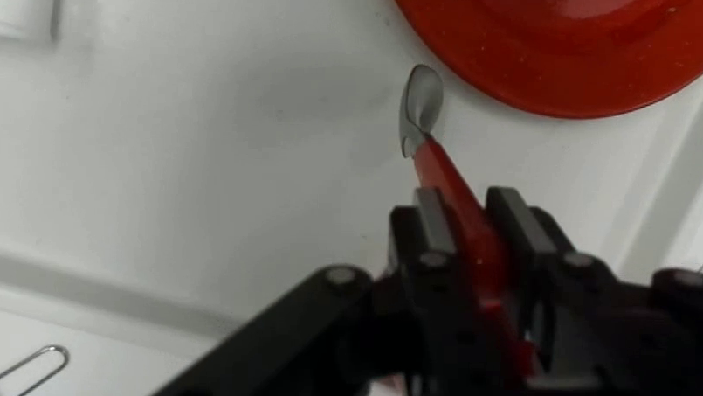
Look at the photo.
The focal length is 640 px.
how much behind the slim red-handled metal spoon near column 449, row 179 is the surface at column 249, row 317
[meters] Number only.
0.16

Can you see whether the surface at column 620, row 384 or the surface at column 11, row 101 is farther from the camera?
surface at column 11, row 101

Measure the slim red-handled metal spoon near column 449, row 179 to the surface at column 11, row 101, straight line. [meters] Number only.
0.21

How far does the surface at column 632, row 89 lie from the point of view of this shot in meters? Number only.
0.34

I'd like the distance from the camera to the surface at column 265, row 329. [meters] Number only.
0.11

